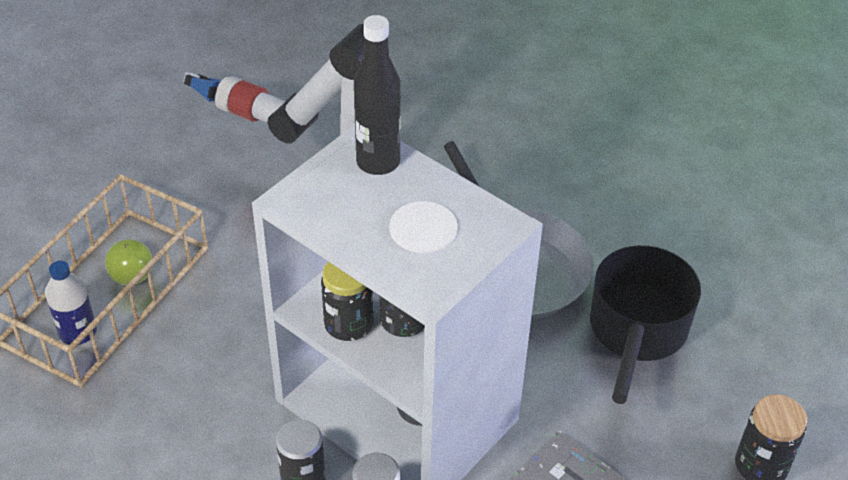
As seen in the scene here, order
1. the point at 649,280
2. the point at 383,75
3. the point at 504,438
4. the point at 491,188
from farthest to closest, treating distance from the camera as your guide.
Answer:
the point at 491,188 → the point at 649,280 → the point at 504,438 → the point at 383,75

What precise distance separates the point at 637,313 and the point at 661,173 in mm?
349

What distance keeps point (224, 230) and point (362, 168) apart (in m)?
0.599

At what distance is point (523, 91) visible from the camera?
2.484m

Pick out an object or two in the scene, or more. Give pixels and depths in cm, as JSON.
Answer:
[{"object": "pot", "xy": [645, 299], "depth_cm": 212.0}, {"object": "coaster", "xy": [423, 227], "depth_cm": 161.8}]

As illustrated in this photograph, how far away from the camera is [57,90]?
2.465 meters

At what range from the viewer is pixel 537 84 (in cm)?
249.9

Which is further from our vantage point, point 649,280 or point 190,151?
point 190,151

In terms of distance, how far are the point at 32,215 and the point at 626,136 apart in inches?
43.50

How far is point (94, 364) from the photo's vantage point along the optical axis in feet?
6.572

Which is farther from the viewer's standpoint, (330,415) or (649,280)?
(649,280)

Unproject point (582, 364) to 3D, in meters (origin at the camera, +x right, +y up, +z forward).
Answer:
(0.256, -0.201, 2.030)

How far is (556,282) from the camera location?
2143 mm

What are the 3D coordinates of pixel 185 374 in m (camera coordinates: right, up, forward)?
(-0.380, -0.214, 2.005)

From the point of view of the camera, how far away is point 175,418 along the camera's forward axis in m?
1.948

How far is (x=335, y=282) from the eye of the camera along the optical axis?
168.8 cm

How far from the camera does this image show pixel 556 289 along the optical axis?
2.132 metres

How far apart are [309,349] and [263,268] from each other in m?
0.247
